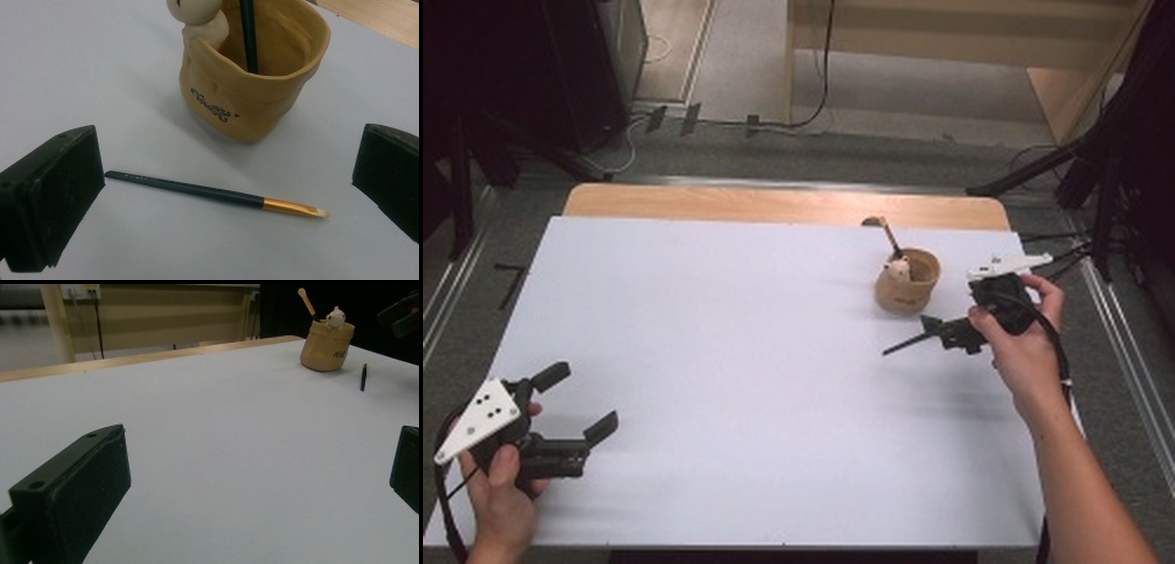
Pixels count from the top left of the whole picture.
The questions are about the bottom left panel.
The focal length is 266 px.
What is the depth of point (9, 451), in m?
0.22
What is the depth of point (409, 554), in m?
0.18
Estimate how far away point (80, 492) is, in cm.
6.4
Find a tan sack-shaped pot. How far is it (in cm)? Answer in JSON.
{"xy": [327, 345], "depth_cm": 44.7}
